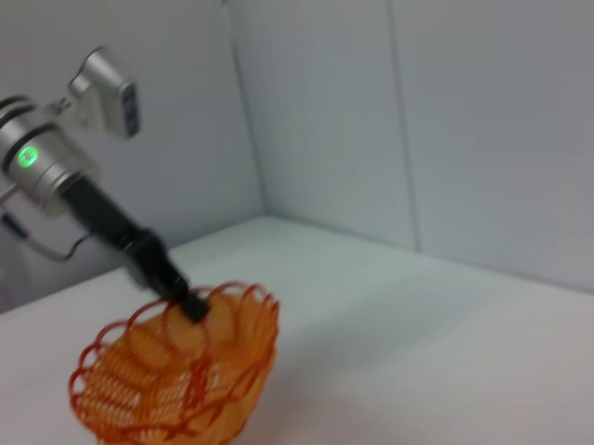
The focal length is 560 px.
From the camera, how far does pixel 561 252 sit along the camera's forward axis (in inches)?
20.39

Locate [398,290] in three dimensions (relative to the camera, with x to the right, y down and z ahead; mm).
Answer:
(100, 70, 592)

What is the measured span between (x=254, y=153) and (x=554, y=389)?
27.48 inches

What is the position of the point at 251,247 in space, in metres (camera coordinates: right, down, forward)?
(-0.077, 0.035, 0.843)

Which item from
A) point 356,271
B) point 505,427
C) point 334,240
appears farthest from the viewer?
point 334,240

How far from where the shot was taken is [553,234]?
52.0cm

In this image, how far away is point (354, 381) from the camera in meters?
0.449

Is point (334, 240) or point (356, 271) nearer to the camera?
point (356, 271)

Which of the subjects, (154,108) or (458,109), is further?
(154,108)

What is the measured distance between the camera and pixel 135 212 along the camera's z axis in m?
0.909

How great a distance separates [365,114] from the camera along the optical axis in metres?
0.695

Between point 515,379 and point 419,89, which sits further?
point 419,89

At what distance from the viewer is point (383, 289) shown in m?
0.602

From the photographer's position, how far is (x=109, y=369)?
0.427 m

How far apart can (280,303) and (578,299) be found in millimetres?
295

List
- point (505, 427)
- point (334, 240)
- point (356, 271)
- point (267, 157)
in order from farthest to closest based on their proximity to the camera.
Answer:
point (267, 157)
point (334, 240)
point (356, 271)
point (505, 427)

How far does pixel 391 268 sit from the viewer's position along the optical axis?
65.3cm

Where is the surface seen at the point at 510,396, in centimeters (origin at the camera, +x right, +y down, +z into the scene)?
(14.5, 12.0, 39.5)

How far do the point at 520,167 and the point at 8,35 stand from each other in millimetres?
694

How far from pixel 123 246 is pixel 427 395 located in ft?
0.802

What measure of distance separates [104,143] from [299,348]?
52.0cm

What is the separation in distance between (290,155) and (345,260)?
24.4 cm

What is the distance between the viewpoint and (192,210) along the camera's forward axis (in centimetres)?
95.5
